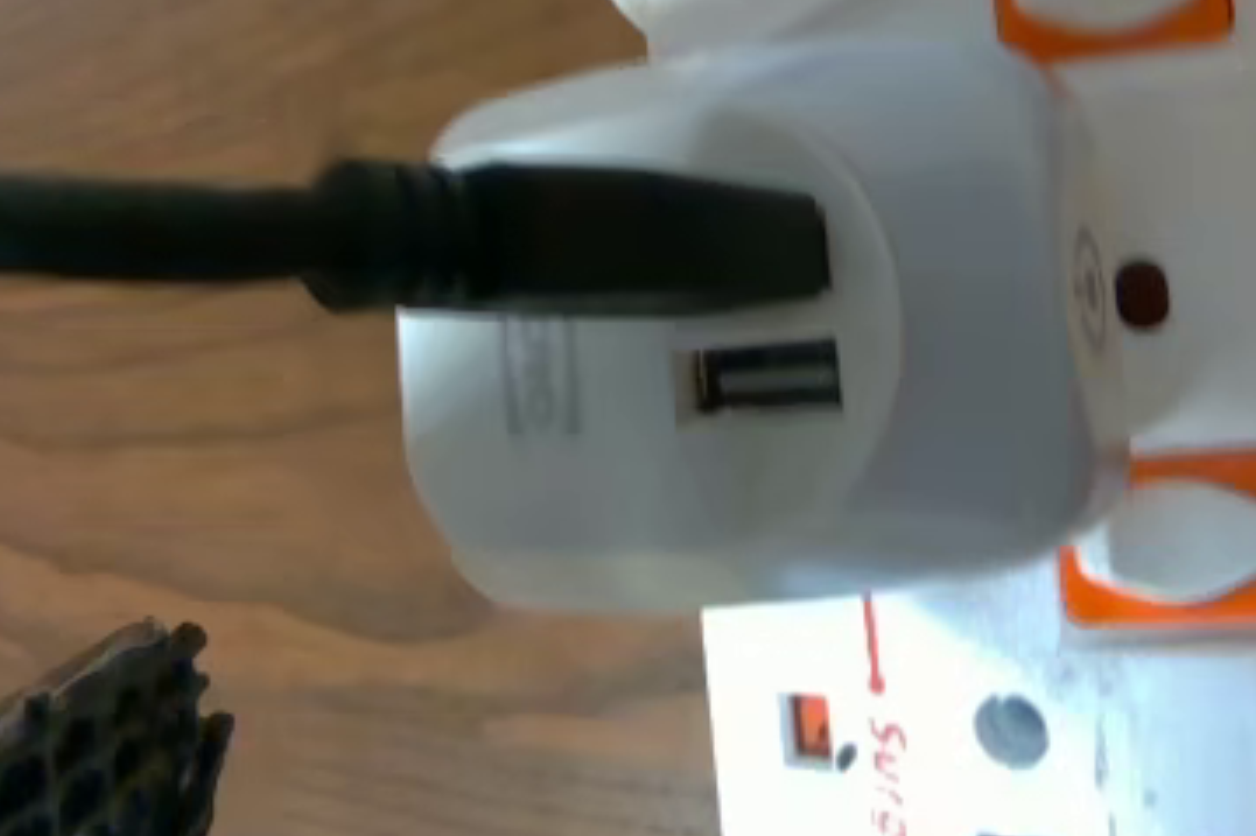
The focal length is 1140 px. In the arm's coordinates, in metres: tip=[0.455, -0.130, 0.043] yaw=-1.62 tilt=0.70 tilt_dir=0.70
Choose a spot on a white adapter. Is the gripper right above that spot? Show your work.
White adapter: pixel (767, 407)
Where the gripper would land: (860, 619)
Gap right in the image ~ 0.007 m (as if seen from straight overhead; perspective puts the point's pixel left of the landing spot)
Gap up in the image ~ 0.023 m
Image right, in the arm's axes = (cos(yaw), sin(yaw)) = (cos(-1.62), sin(-1.62)) = (-0.049, -0.999)
Image up, in the arm's axes = (-sin(yaw), cos(yaw)) = (0.999, -0.049)
Move = gap right * image right + gap up * image up = 0.007 * (-0.049, -0.999) + 0.023 * (0.999, -0.049) = (0.023, -0.008) m
Goal = tip + move = (0.455, -0.130) + (0.023, -0.008) = (0.478, -0.138) m
Distance to move = sqrt(0.023**2 + (-0.008)**2) = 0.024 m
Lined up (within 0.02 m)? 0.024 >= 0.02, so no
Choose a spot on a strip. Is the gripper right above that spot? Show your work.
Strip: pixel (1082, 788)
Where the gripper would land: (860, 619)
Gap right in the image ~ 0.023 m
Gap up in the image ~ -0.014 m
Image right, in the arm's axes = (cos(yaw), sin(yaw)) = (cos(-1.62), sin(-1.62)) = (-0.049, -0.999)
Image up, in the arm's axes = (-sin(yaw), cos(yaw)) = (0.999, -0.049)
Move = gap right * image right + gap up * image up = 0.023 * (-0.049, -0.999) + (-0.014) * (0.999, -0.049) = (-0.015, -0.022) m
Goal = tip + move = (0.455, -0.130) + (-0.015, -0.022) = (0.440, -0.152) m
Distance to move = sqrt((-0.015)**2 + (-0.022)**2) = 0.027 m
Lined up (within 0.02 m)? 0.027 >= 0.02, so no
